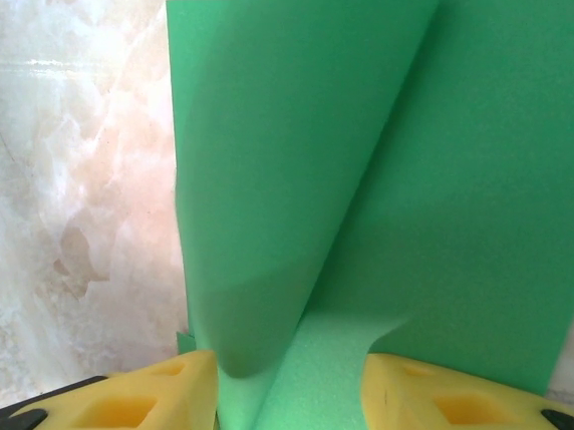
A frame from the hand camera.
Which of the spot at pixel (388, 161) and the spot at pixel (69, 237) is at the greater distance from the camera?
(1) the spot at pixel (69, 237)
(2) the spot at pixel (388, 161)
1
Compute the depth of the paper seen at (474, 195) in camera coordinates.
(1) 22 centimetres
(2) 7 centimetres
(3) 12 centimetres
2
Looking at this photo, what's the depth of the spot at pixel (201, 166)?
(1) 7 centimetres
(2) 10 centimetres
2
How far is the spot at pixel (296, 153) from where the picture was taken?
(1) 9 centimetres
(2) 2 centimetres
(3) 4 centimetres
1
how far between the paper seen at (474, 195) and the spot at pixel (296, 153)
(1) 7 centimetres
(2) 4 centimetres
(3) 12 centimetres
2
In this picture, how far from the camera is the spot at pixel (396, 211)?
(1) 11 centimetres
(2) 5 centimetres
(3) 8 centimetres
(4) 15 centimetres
3
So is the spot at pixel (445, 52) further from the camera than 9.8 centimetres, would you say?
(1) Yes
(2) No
2
